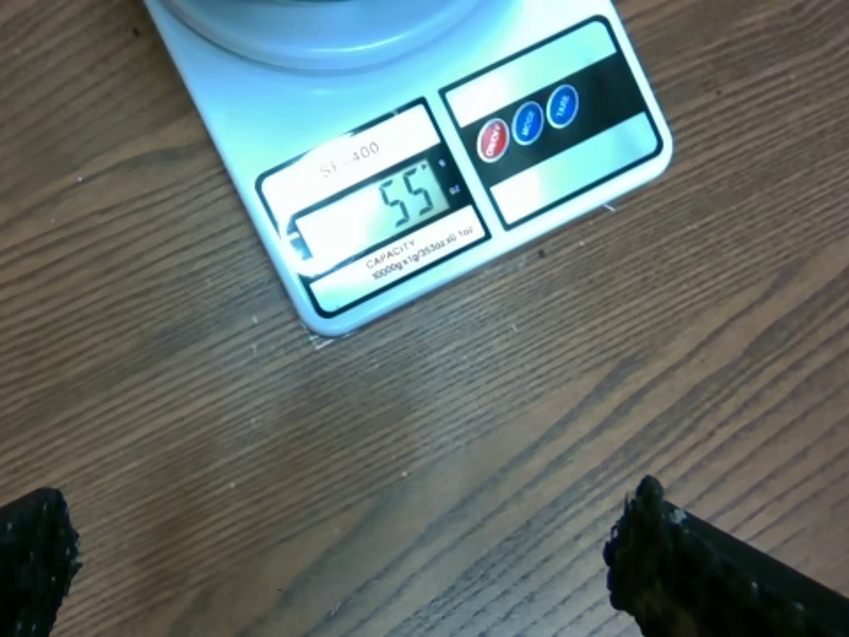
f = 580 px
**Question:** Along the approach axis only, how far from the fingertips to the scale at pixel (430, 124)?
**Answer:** 0.143 meters

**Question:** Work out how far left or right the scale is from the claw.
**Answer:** right by 0.027 meters

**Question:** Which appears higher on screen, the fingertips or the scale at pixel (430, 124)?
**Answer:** the scale at pixel (430, 124)

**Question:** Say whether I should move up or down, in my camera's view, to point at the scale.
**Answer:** up

